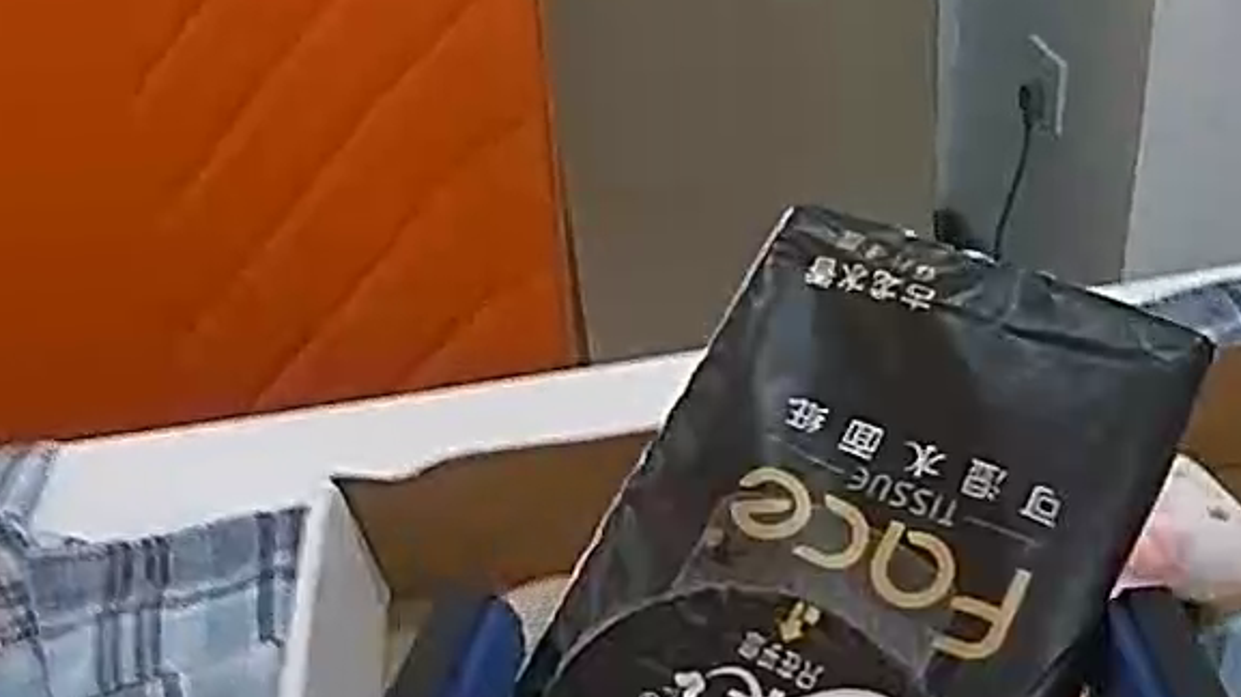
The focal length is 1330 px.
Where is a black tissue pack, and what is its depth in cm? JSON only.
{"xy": [867, 590], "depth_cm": 11.9}
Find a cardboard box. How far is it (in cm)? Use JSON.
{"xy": [340, 547], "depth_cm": 26.5}
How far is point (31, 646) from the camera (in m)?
0.273
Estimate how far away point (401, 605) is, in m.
0.291
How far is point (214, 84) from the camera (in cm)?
49.4
